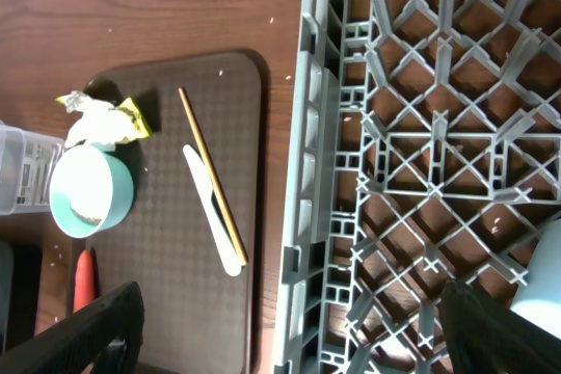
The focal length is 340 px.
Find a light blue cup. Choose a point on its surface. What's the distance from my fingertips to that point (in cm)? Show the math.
Where the fingertips would meet: at (293, 309), depth ~ 9.5 cm
Light blue cup: at (90, 178), depth ~ 45.9 cm
Forward = object depth - fingertip depth = 45.9 - 9.5 = 36.4 cm
Right of the fingertips ~ -27.8 cm
Down from the fingertips ~ -4.5 cm
Total distance = sqrt(forward**2 + right**2 + down**2) = sqrt(36.4**2 + (-27.8)**2 + (-4.5)**2) = 46.0 cm
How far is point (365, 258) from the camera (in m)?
0.33
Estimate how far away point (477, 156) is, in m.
0.30
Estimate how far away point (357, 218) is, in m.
0.33
